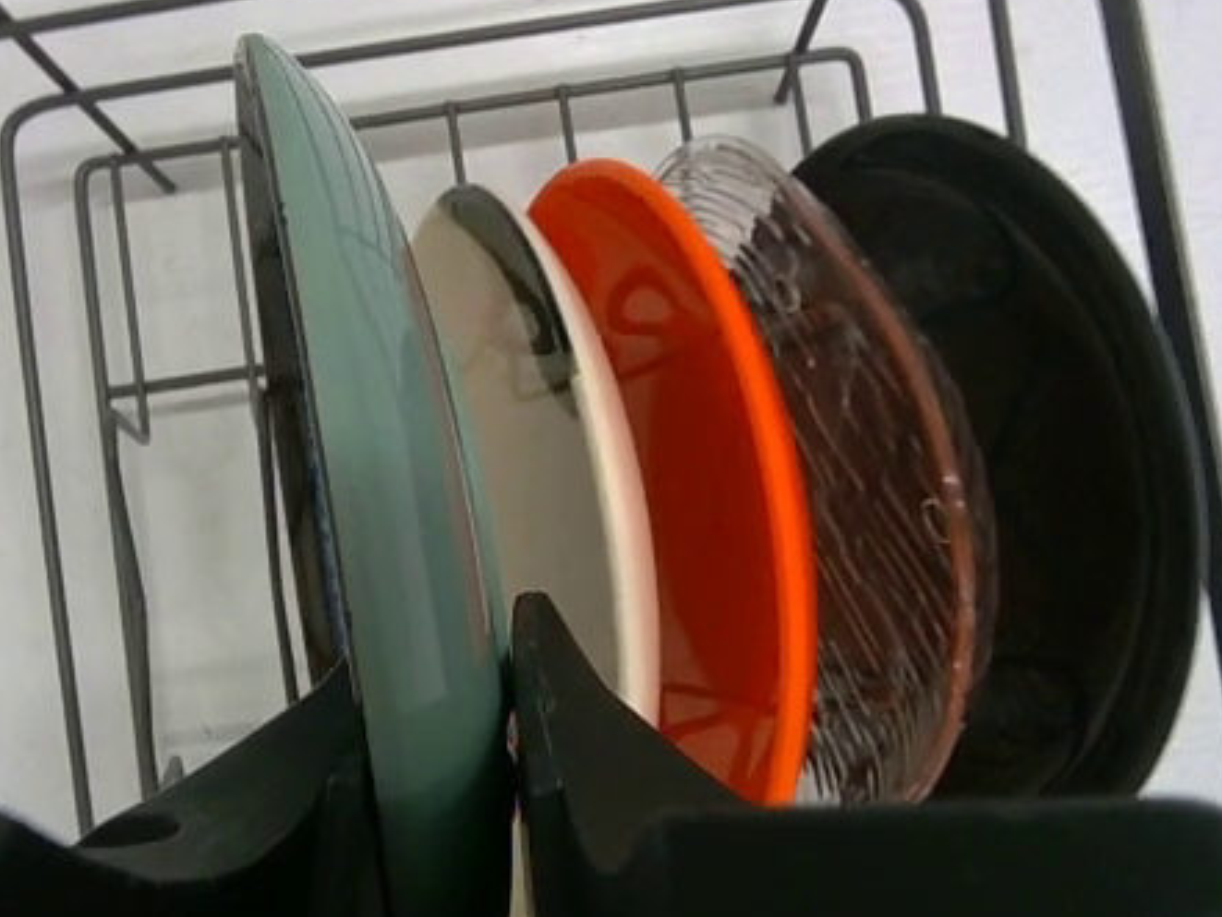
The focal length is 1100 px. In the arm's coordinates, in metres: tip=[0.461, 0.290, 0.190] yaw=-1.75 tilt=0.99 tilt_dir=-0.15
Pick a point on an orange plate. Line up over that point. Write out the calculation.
Orange plate: pixel (669, 314)
Going straight down, the gripper lands at: (474, 617)
Error right in the image ≈ 0.030 m
Error up in the image ≈ 0.050 m
Image right, in the arm's axes = (cos(yaw), sin(yaw)) = (cos(-1.75), sin(-1.75)) = (-0.178, -0.984)
Image up, in the arm's axes = (-sin(yaw), cos(yaw)) = (0.984, -0.178)
Move = error right * image right + error up * image up = 0.030 * (-0.178, -0.984) + 0.050 * (0.984, -0.178) = (0.044, -0.038) m
Target = tip + move = (0.461, 0.290) + (0.044, -0.038) = (0.505, 0.252) m
Distance to move = sqrt(0.044^2 + (-0.038)^2) = 0.058 m
Lined up before the move (within 0.02 m)? 0.058 >= 0.02, so no
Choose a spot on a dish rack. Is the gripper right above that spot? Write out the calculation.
Dish rack: pixel (558, 45)
Going straight down, the gripper lands at: (474, 617)
Error right in the image ≈ 0.012 m
Error up in the image ≈ 0.159 m
Image right, in the arm's axes = (cos(yaw), sin(yaw)) = (cos(-1.75), sin(-1.75)) = (-0.178, -0.984)
Image up, in the arm's axes = (-sin(yaw), cos(yaw)) = (0.984, -0.178)
Move = error right * image right + error up * image up = 0.012 * (-0.178, -0.984) + 0.159 * (0.984, -0.178) = (0.154, -0.040) m
Target = tip + move = (0.461, 0.290) + (0.154, -0.040) = (0.615, 0.250) m
Distance to move = sqrt(0.154^2 + (-0.040)^2) = 0.159 m
Lined up (within 0.02 m)? 0.159 >= 0.02, so no
